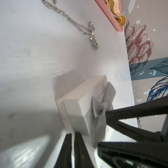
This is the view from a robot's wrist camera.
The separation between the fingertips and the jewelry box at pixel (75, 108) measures 3 centimetres.
